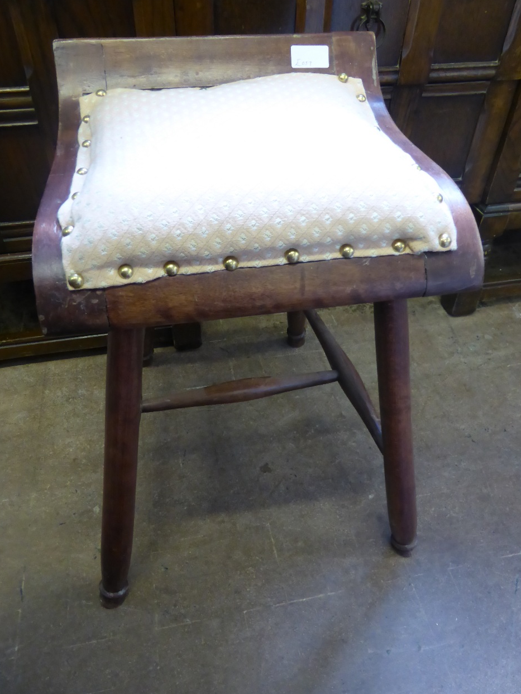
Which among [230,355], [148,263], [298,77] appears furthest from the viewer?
[230,355]

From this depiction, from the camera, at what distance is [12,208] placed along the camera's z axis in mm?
910

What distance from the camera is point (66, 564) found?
30.8 inches

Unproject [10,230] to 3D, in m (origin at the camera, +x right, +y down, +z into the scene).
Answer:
(-0.43, -0.20, 0.92)

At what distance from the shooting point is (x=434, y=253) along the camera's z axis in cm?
50

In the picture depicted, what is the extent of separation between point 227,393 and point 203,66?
0.41 metres

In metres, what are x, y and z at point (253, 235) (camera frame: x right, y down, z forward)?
(-0.01, -0.10, 0.46)

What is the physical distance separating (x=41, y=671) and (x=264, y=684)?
284 millimetres

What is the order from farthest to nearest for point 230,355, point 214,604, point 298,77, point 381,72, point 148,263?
point 230,355, point 381,72, point 214,604, point 298,77, point 148,263

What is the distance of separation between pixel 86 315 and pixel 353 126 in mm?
324

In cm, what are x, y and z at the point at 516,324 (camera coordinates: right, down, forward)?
(57, -5, 121)

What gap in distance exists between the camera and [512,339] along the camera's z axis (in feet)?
3.82

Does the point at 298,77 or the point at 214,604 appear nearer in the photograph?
the point at 298,77

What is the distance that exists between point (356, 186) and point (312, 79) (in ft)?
0.74

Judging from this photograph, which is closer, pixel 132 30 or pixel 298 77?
pixel 298 77

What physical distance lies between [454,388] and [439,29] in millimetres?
626

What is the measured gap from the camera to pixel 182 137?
52 cm

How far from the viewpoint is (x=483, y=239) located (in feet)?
3.65

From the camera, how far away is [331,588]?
2.51ft

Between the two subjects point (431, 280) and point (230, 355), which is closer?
point (431, 280)

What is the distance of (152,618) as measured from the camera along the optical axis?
0.73 m

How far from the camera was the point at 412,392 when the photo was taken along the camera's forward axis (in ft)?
3.44

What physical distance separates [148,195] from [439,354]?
2.73 ft
